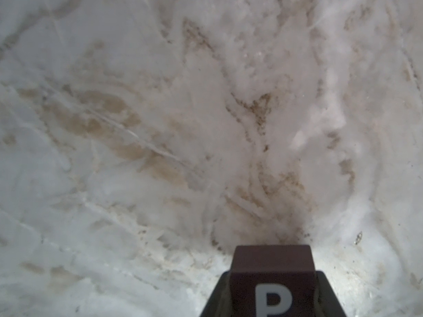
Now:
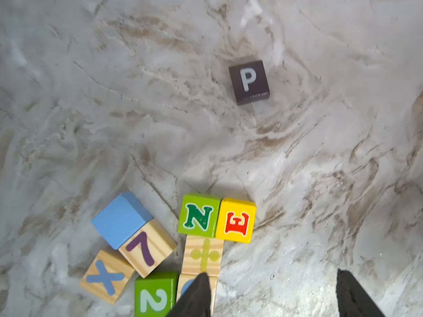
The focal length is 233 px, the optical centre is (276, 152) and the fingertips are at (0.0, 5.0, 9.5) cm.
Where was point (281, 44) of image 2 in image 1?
[365, 201]
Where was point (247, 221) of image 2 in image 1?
out of view
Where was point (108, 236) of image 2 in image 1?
out of view
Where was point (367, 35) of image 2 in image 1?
out of view
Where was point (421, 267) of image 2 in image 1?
out of view
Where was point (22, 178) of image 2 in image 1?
out of view
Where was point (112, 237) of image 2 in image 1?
out of view
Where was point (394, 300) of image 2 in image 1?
out of view
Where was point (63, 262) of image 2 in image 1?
out of view
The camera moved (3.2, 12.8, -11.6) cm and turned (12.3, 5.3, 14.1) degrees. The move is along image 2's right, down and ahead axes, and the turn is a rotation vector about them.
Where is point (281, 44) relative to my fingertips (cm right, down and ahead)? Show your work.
Same point in image 1: (365, 201)
Lens distortion: small
Without the rotation = (365, 201) rotated by (-12.3, -5.3, -14.1) degrees = (361, 231)
Disparity in y = 231 − 44 = 187 px
Pixels from centre = 231 − 152 = 79 px
Depth = (focal length × move down − pixels from centre × move ahead) ÷ disparity = (233 × 12.8 − 79 × (-11.6)) ÷ 187 = (2982.4 − (-916.4)) ÷ 187 = 3898.8 ÷ 187 = 20.8 cm
Right of the camera ≈ 0.4 cm
Down from the camera ≈ -9.1 cm
Offset = (right, down, depth) − fingertips = (0.4, -9.1, 20.8) − (0.0, 5.0, 9.5) = (0.4, -14.1, 11.3) cm
Is that point where the fingertips would close? no
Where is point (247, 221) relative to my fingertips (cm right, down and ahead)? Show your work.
Same point in image 1: out of view, so can't triangulate
Depth by eye ≈ 18.7 cm
Right of the camera ≈ -2.4 cm
Down from the camera ≈ 5.2 cm
Offset = (right, down, depth) − fingertips = (-2.4, 5.2, 18.7) − (0.0, 5.0, 9.5) = (-2.4, 0.2, 9.2) cm
Is that point where the fingertips would close? no
